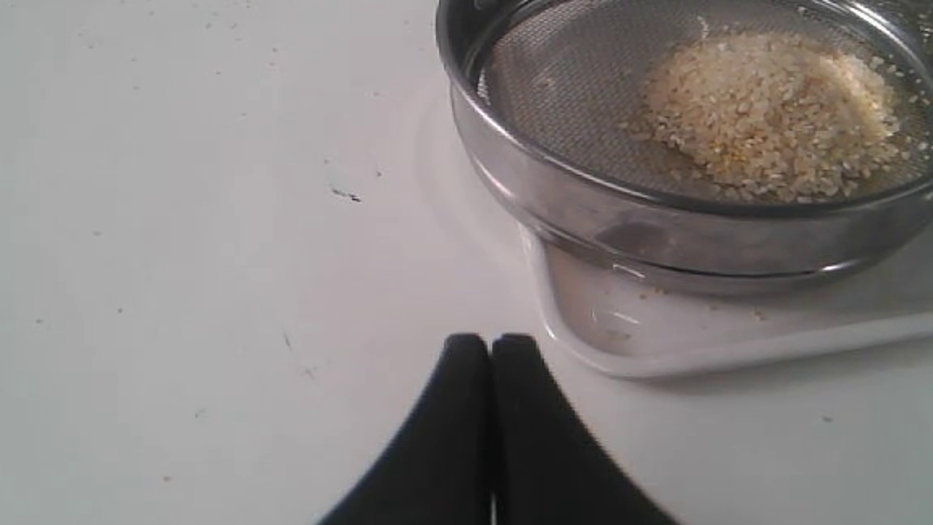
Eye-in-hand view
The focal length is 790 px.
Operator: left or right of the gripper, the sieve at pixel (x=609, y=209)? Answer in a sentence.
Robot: With the gripper as reference, the sieve sits to the right.
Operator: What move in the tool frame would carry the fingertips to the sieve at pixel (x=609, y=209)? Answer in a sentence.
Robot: In the end effector's frame, the offset from the fingertips to the sieve at pixel (x=609, y=209) is 1.6 in to the right, 0.9 in down and 5.1 in forward.
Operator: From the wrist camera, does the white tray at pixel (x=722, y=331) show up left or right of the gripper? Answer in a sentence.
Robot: The side of the gripper that the white tray is on is the right.
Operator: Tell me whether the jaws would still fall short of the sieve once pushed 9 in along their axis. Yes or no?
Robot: no
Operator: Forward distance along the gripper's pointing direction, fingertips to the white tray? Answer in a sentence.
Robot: The white tray lies ahead of the gripper tips, along the gripper axis, by 5.2 in.
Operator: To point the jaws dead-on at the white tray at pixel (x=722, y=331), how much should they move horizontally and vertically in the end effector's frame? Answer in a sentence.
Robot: To line the gripper up with the white tray at pixel (x=722, y=331) in its own frame, it should move 3.2 in to the right and 2.7 in down.
